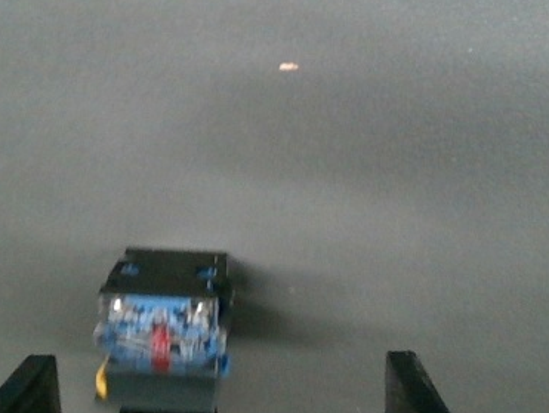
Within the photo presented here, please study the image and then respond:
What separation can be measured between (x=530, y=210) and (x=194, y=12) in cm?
11.4

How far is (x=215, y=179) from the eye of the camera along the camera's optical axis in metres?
0.172

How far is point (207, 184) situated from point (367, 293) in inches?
2.44

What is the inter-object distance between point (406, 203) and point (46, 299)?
0.397 feet

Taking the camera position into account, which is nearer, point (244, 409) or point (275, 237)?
point (275, 237)

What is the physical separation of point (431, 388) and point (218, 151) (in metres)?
0.086

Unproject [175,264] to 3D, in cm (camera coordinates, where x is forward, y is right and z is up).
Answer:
(17.4, -3.0, -1.7)

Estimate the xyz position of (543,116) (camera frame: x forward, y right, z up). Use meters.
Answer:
(0.162, 0.076, 0.026)

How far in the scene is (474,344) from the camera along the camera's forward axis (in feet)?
0.631

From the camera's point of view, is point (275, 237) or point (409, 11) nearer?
point (409, 11)

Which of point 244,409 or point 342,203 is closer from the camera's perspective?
point 342,203

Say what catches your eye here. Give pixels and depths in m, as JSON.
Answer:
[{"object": "red-capped button", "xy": [164, 356], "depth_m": 0.163}]

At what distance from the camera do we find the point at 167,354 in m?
0.163

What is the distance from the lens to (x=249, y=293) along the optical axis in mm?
187

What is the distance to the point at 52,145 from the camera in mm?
169

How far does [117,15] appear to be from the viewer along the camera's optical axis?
6.07 inches

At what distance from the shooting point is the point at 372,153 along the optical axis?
6.61 inches

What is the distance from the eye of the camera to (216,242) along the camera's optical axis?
0.180 meters
